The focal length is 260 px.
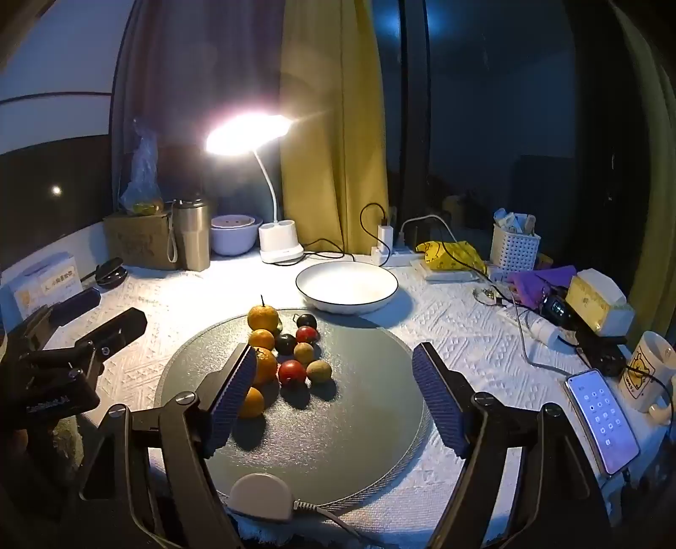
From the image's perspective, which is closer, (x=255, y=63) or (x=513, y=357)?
(x=513, y=357)

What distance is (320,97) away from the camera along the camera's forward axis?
18.18 inches

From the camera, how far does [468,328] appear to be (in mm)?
361

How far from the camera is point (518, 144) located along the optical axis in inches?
21.51

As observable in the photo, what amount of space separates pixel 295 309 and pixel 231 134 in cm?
34.8

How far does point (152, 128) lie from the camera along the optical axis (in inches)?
20.84

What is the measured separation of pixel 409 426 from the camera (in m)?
0.214

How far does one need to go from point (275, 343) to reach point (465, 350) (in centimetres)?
25.3

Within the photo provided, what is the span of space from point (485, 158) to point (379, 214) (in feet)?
1.168

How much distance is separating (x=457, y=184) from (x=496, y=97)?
1.016 ft

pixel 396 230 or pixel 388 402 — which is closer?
pixel 388 402

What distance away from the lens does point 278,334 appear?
35.0cm

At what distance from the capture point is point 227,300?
42.9 cm

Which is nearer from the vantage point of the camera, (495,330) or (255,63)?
(495,330)

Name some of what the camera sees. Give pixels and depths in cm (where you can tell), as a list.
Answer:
- white puck (261,496)
- round grey mat (338,422): 22.1 cm
- power strip (393,254): 59.5 cm
- empty white bowl (347,287): 47.7 cm
- lit desk lamp (247,133): 42.3 cm

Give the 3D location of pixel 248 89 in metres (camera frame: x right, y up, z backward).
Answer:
(-0.203, 0.437, -0.470)

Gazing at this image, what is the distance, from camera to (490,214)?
64.0 cm

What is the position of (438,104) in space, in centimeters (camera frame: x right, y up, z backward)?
(26.9, 44.5, -53.0)
